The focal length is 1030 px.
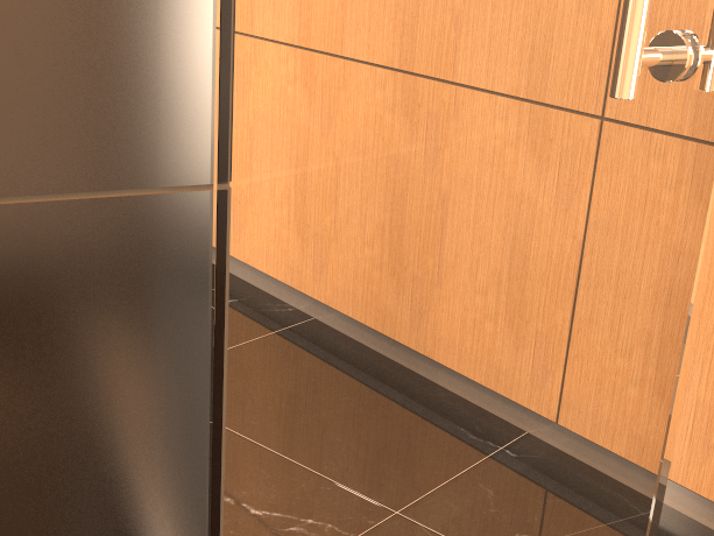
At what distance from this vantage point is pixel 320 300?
1.47 meters

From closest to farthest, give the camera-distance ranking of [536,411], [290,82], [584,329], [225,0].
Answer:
1. [584,329]
2. [536,411]
3. [290,82]
4. [225,0]

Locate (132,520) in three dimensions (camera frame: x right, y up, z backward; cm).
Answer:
(-39, -44, -177)

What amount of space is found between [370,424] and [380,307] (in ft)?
0.57

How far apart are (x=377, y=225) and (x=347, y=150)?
109 mm

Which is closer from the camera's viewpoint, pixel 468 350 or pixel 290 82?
pixel 468 350

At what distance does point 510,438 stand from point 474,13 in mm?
489

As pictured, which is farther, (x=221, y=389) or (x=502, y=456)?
(x=221, y=389)

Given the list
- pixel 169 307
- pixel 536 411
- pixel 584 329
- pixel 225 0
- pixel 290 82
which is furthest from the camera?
pixel 169 307

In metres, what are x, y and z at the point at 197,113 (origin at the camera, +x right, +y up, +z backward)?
(-0.25, 0.24, -1.60)

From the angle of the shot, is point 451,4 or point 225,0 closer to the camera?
point 451,4

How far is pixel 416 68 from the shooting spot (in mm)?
1241

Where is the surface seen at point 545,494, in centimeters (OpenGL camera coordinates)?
(22, -26, -118)

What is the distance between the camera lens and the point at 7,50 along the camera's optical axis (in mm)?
1444

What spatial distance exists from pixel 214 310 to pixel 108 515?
1.31 ft

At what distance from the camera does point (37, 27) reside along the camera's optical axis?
145 centimetres

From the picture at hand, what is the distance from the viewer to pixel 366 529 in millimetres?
1468

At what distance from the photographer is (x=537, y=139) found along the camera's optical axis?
111cm

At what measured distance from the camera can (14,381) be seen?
1.59 m

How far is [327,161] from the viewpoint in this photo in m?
1.40

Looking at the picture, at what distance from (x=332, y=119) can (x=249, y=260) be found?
0.31m

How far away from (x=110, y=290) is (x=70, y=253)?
0.09m

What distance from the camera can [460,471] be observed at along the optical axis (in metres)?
1.29
